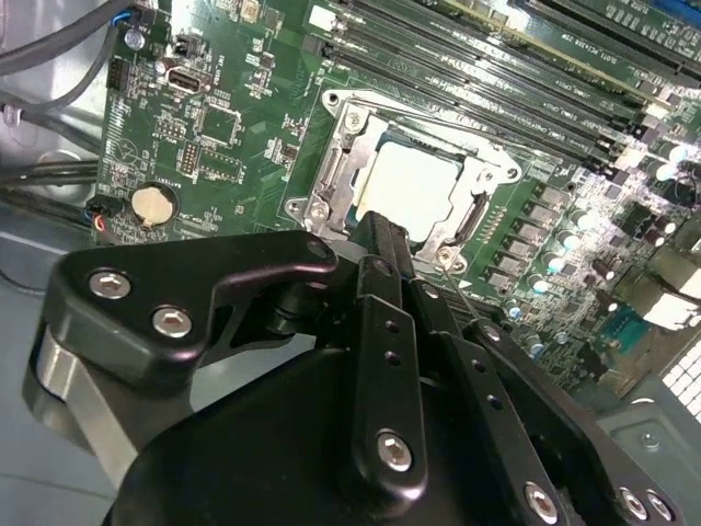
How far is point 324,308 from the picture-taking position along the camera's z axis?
11.2 cm

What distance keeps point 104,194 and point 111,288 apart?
17.7 centimetres

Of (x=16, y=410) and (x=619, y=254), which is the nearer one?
(x=16, y=410)

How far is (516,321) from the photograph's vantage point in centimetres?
25.7

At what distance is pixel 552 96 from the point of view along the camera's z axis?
195 millimetres

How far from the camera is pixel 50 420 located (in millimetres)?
77

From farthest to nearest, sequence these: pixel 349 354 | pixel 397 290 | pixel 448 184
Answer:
pixel 448 184 > pixel 397 290 > pixel 349 354

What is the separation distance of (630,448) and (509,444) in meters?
0.186

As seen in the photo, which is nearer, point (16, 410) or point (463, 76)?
point (16, 410)

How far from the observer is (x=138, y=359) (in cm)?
6.5

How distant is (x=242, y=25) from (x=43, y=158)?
132mm

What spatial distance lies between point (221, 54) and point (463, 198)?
13.0 cm

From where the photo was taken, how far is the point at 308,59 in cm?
19.1

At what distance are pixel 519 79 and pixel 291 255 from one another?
150mm

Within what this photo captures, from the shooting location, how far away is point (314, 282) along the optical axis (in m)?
0.107

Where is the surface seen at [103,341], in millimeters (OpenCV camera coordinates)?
(-37, 12, 65)

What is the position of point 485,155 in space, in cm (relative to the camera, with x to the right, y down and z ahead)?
(6.7, -5.1, 21.0)

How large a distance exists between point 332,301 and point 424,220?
0.388ft

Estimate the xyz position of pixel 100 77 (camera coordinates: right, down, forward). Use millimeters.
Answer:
(-120, -88, 206)

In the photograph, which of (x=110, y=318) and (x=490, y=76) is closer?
(x=110, y=318)

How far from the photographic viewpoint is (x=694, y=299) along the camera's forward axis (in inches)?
8.64

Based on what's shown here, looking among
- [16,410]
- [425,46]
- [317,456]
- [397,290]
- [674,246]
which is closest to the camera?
[317,456]

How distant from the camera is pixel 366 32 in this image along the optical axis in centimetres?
18.2
